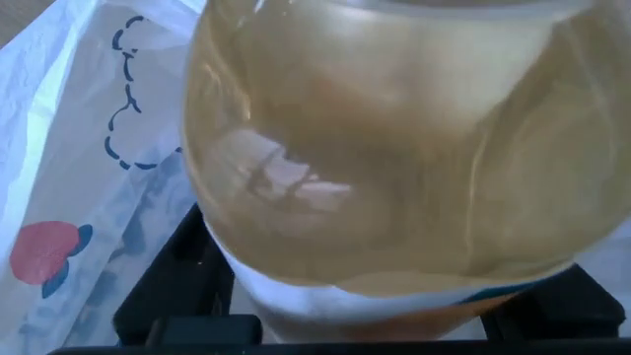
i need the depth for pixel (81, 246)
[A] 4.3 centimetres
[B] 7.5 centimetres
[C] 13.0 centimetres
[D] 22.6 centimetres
C
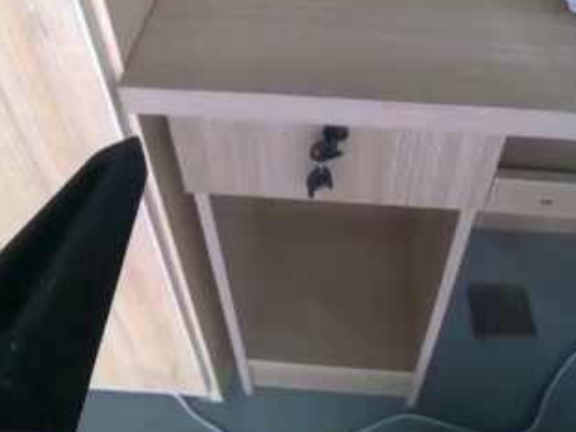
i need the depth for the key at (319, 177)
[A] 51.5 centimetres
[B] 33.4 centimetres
A
